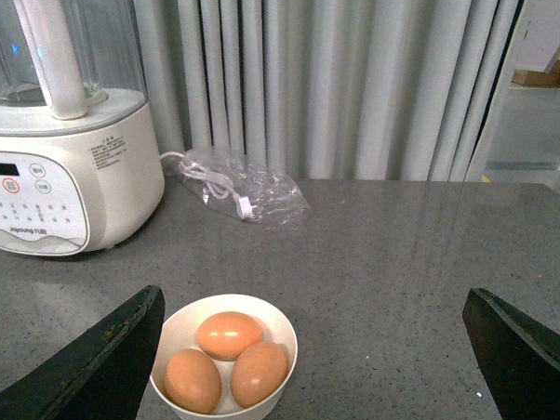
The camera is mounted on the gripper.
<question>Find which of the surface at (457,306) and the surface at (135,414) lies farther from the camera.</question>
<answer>surface at (457,306)</answer>
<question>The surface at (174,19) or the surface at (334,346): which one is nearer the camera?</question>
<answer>surface at (334,346)</answer>
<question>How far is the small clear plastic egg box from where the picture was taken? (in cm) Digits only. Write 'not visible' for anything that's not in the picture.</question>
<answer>not visible</answer>
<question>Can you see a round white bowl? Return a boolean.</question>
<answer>True</answer>
